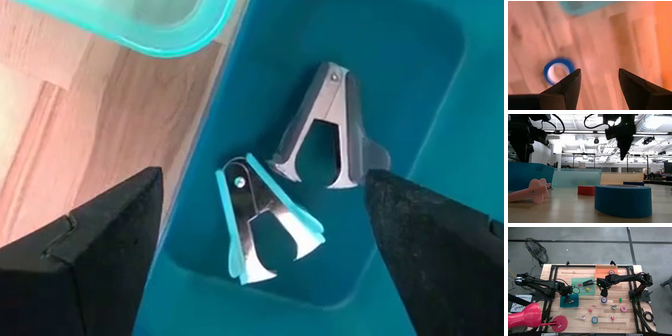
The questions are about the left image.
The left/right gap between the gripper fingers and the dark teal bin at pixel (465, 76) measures 0.106 metres to the right.
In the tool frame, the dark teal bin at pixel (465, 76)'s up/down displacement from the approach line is 0.014 metres up.
